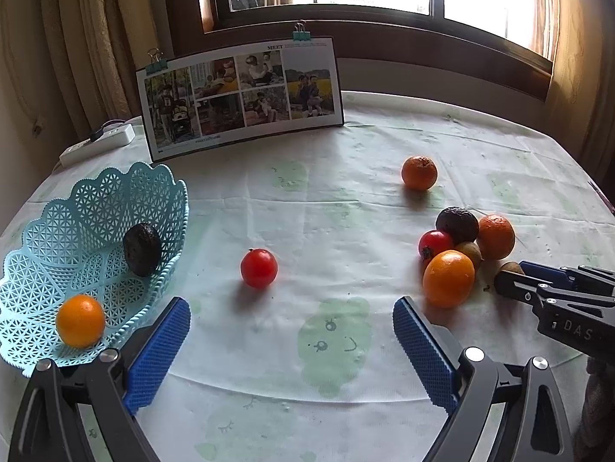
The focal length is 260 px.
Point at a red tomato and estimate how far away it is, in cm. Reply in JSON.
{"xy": [260, 266], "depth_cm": 17.6}
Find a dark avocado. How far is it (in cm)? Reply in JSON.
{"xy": [140, 241], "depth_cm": 18.2}
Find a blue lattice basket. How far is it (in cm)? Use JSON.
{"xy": [71, 253], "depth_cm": 20.6}
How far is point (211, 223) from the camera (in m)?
0.238
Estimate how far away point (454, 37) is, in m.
0.498
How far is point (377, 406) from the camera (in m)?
0.119
